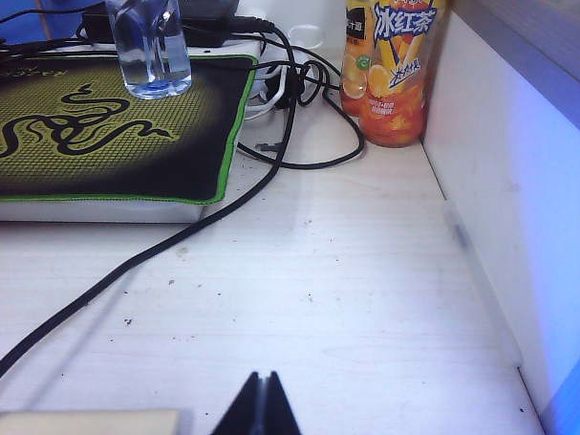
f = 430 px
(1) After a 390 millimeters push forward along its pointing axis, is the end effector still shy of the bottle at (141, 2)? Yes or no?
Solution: No
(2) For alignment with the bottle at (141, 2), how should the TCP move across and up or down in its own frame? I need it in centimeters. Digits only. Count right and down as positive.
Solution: (-11.9, -3.9)
